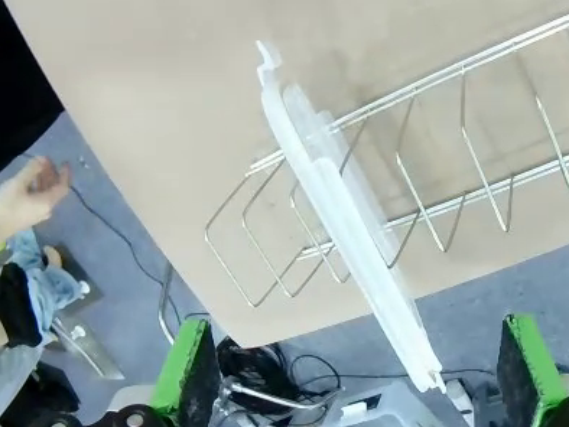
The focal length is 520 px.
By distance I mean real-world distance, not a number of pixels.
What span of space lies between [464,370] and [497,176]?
1.464 metres

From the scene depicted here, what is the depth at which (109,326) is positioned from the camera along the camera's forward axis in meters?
2.221

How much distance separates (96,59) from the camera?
0.431 metres

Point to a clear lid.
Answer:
(342,212)

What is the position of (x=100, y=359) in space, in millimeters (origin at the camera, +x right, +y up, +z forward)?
(-911, -721, 2407)

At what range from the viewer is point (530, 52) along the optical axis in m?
0.303

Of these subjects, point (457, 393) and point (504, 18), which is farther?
point (457, 393)

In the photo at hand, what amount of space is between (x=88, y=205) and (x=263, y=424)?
1.140m

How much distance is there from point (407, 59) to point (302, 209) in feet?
0.503

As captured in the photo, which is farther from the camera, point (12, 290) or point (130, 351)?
point (130, 351)

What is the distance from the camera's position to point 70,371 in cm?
264.3

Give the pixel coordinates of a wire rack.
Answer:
(457, 163)

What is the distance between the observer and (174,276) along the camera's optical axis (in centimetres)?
187.0

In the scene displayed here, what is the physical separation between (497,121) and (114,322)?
212.4cm

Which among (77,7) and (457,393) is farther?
(457,393)

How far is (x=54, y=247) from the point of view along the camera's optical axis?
2.088 metres

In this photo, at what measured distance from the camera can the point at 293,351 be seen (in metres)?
1.888

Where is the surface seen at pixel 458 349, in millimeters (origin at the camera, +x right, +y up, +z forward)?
(554, -450, 1597)

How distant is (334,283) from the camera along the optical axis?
458mm
